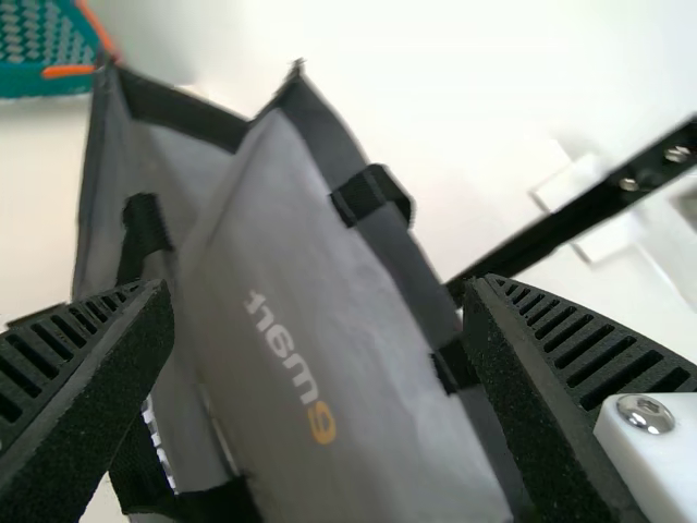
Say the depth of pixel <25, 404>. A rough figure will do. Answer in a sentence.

I'd say 7 cm.

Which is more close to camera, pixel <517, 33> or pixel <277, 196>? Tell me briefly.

Pixel <277, 196>, it seems.

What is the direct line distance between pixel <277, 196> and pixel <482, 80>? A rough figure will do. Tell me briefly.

About 30 cm.

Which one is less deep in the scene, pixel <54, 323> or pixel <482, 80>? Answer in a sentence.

I'd say pixel <54, 323>.

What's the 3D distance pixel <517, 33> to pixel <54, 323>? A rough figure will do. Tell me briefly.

Somewhere around 48 cm.

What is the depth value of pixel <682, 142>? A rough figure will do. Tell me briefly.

Roughly 36 cm from the viewpoint.

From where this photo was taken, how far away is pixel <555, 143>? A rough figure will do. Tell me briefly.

Approximately 45 cm.

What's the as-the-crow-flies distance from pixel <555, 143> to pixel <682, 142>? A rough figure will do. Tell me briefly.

roughly 11 cm

